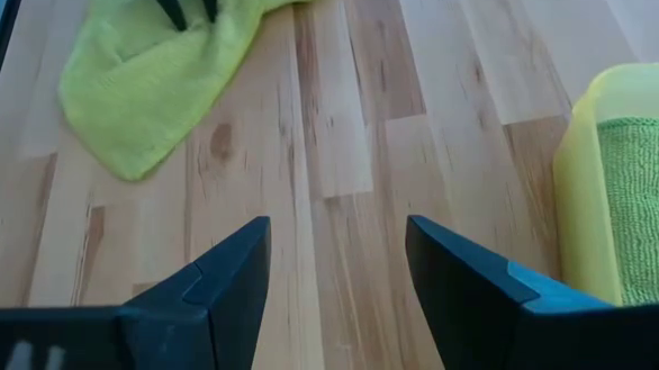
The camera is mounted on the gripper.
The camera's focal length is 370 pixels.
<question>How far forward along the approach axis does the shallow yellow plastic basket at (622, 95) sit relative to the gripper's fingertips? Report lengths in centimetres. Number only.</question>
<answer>8.8</answer>
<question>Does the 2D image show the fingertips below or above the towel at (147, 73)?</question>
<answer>below</answer>
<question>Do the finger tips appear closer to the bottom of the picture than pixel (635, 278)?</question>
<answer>no</answer>
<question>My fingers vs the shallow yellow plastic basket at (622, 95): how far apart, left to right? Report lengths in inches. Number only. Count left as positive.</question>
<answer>-5.9</answer>
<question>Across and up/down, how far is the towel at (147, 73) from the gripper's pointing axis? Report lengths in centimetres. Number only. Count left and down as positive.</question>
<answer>(15.1, -2.2)</answer>
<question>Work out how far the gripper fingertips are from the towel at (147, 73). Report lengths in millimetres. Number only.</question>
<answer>283</answer>
